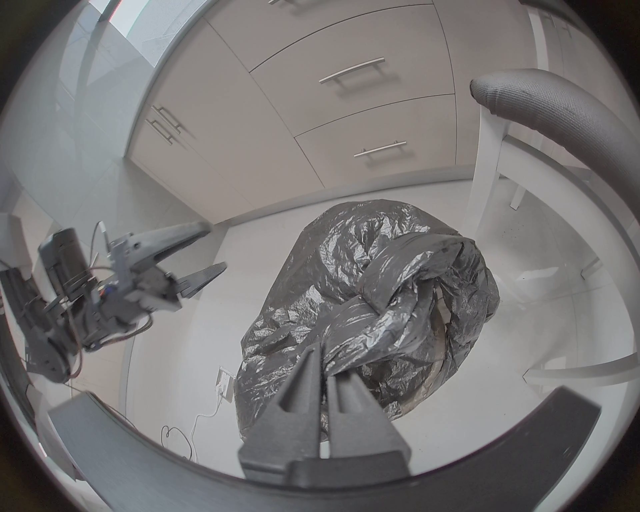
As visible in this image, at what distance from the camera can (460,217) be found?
45.3cm

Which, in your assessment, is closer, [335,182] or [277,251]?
[335,182]

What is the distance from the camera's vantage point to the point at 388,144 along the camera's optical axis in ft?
1.34

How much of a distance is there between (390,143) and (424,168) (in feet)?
0.47

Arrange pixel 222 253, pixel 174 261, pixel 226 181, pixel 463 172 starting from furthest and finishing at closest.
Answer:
1. pixel 222 253
2. pixel 174 261
3. pixel 226 181
4. pixel 463 172

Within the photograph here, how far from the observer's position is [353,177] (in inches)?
21.91

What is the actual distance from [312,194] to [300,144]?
0.27 meters

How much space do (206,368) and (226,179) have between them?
2.789 feet

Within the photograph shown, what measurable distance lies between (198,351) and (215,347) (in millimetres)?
162

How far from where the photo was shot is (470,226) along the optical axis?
21.3 centimetres

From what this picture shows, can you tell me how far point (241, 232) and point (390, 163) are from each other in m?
0.87

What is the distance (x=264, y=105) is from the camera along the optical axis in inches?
14.35

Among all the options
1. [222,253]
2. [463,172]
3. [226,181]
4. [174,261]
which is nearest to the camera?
[463,172]

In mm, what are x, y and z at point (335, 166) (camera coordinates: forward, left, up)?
(527, -50, 298)

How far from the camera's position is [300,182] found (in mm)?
616

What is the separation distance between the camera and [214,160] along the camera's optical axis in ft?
1.80

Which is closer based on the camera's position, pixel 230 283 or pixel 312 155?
pixel 312 155

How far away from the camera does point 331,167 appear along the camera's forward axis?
53.3 centimetres

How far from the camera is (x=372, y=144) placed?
432mm

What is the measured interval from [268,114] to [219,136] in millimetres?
200

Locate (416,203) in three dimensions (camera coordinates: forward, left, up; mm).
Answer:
(549, -341, 188)

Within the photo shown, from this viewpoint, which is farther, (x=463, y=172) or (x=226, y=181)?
(x=226, y=181)

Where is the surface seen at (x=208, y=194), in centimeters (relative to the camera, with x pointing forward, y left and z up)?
(73.0, 55.3, 30.9)
